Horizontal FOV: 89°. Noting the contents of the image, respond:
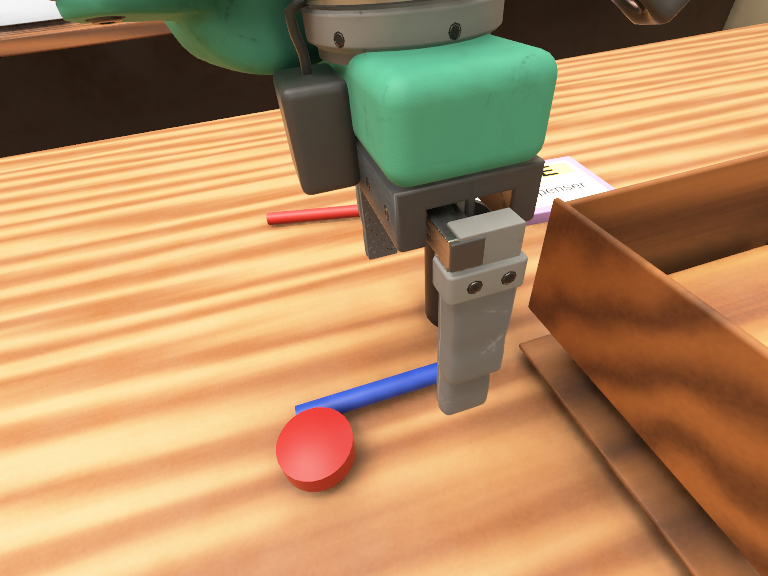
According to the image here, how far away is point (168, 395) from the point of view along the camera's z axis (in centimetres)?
27.9

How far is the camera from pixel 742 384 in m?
0.131

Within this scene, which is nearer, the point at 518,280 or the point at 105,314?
the point at 518,280

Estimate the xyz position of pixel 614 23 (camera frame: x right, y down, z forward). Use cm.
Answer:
(99.7, -114.4, 167.7)

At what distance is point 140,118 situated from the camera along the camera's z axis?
4.508 ft

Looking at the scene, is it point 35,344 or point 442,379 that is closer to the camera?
point 442,379

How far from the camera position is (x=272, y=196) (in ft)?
1.623

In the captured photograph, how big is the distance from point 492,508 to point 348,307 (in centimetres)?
18.3

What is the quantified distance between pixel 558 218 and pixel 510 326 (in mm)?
122

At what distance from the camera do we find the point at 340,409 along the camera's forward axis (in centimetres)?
24.9

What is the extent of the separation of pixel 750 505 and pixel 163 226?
0.529 meters

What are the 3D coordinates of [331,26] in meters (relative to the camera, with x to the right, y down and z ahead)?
(-0.015, -0.073, 0.108)

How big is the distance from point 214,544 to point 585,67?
0.998 metres

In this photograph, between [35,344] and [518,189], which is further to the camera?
[35,344]

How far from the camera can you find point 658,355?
16.1cm

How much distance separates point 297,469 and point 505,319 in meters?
0.147

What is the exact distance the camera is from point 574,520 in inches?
7.92

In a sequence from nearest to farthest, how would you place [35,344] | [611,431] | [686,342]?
[686,342]
[611,431]
[35,344]

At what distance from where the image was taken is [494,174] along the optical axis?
0.109 m

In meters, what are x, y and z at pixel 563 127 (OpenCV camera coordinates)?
(0.272, -0.243, 0.587)

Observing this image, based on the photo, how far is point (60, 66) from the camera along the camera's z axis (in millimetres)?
1225

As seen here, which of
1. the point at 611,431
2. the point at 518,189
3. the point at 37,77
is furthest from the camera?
the point at 37,77

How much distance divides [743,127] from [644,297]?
23.13 inches
